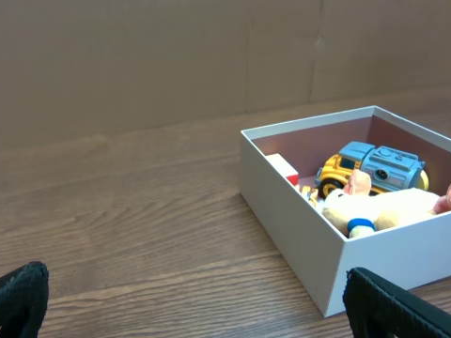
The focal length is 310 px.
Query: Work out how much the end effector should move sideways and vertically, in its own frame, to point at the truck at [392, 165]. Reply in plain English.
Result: The gripper should go 206 millimeters right and 65 millimeters down.
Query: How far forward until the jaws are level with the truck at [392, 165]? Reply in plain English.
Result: Roughly 221 millimeters ahead of the tips.
